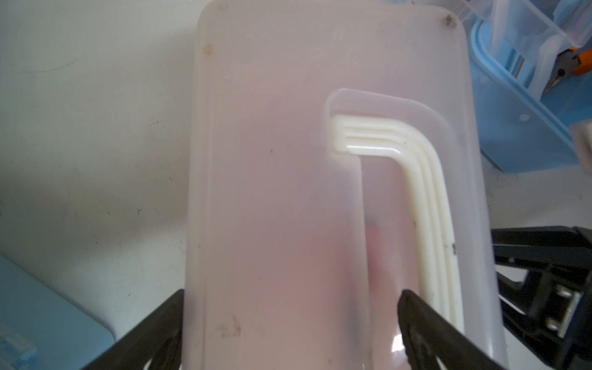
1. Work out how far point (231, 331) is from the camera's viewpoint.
8.7 cm
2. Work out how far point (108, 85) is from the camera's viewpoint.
22.0 cm
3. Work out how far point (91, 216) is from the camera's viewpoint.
20.1 cm
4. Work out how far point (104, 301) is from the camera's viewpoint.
19.1 cm
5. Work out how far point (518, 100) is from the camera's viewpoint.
17.5 cm
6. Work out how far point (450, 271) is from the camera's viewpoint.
9.4 cm
